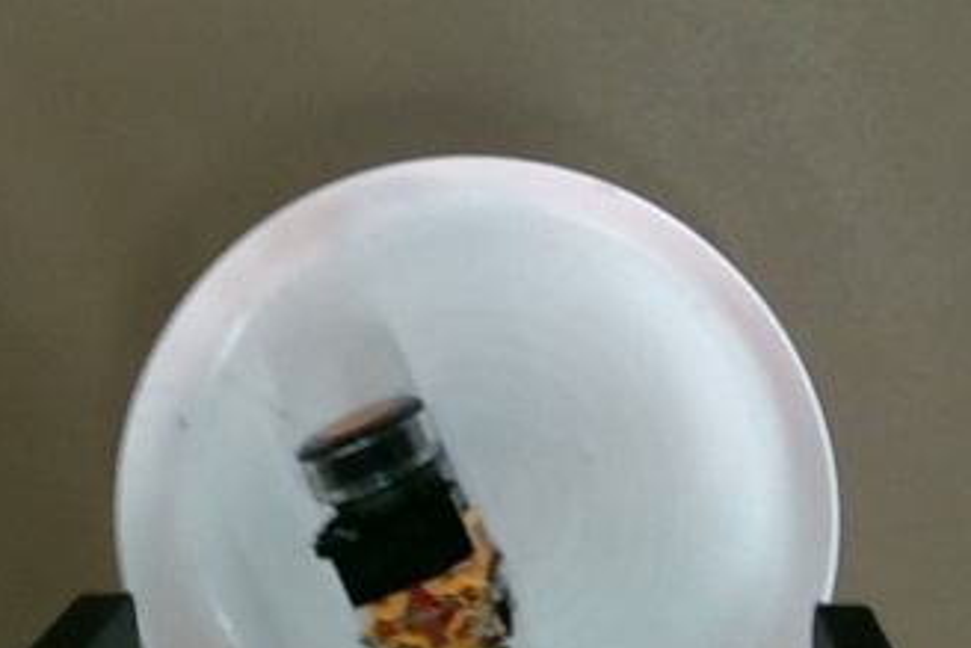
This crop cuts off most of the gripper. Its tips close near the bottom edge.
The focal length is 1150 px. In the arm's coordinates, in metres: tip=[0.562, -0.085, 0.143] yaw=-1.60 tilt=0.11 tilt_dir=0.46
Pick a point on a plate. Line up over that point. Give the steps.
Plate: at (614, 362)
Spot straight below the gripper: (544, 429)
Offset right in the image ≈ 0.018 m
Offset up in the image ≈ 0.018 m
Image right, in the arm's axes = (cos(yaw), sin(yaw)) = (cos(-1.60), sin(-1.60)) = (-0.029, -1.000)
Image up, in the arm's axes = (-sin(yaw), cos(yaw)) = (1.000, -0.029)
Move = offset right · image right + offset up · image up = 0.018 · (-0.029, -1.000) + 0.018 · (1.000, -0.029) = (0.017, -0.019) m
Goal = tip + move = (0.562, -0.085) + (0.017, -0.019) = (0.579, -0.104) m
Distance to move = √(0.017² + (-0.019)²) = 0.025 m
Lined up before the move (within 0.02 m)? 0.025 ≥ 0.02, so no
